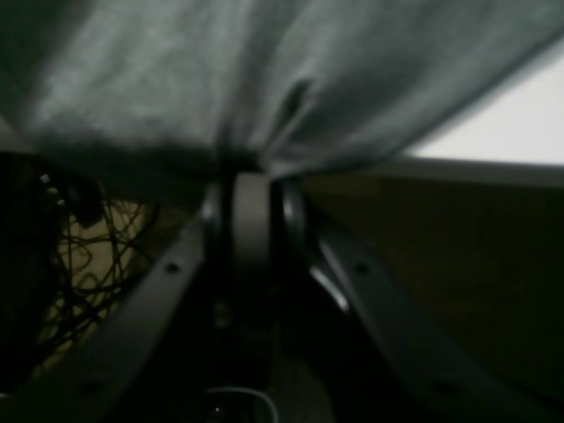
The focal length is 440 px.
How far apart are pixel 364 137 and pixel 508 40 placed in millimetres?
38

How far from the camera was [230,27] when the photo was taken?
10.8cm

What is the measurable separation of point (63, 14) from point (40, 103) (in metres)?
0.026

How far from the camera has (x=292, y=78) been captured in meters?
0.101

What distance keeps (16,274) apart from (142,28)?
105.7 centimetres

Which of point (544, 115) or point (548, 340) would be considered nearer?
point (544, 115)

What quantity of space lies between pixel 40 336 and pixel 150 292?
3.361 ft

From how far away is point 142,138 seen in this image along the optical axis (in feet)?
0.332

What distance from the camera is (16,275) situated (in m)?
0.980

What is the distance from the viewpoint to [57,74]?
11.0 cm

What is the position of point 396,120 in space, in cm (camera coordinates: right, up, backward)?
(2.4, 1.9, -9.7)

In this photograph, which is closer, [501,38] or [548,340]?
[501,38]

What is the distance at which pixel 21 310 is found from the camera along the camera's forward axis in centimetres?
94.4

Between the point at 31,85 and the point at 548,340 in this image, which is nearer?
the point at 31,85

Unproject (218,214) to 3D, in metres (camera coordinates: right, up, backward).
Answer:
(-0.013, -0.001, -0.090)

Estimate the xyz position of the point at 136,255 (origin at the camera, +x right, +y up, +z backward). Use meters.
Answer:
(-0.328, -0.100, -0.977)

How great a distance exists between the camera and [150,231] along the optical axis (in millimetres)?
995

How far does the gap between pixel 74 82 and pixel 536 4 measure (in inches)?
4.26

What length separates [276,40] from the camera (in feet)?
0.349

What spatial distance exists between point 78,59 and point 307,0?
0.191ft

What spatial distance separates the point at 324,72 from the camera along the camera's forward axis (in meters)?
0.099
